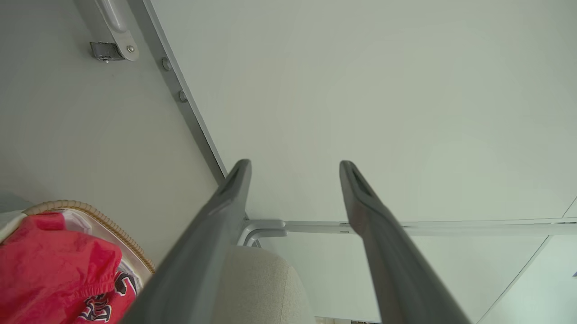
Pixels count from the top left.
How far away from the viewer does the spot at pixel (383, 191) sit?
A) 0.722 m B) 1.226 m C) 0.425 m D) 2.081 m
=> A
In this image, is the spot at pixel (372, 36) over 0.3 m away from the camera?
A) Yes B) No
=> A
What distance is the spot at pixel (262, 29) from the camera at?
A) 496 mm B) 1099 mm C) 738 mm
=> A
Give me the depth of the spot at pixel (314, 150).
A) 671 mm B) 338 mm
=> A
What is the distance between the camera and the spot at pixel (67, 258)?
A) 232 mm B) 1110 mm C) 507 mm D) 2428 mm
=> A
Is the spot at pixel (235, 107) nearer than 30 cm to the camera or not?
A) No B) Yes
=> A
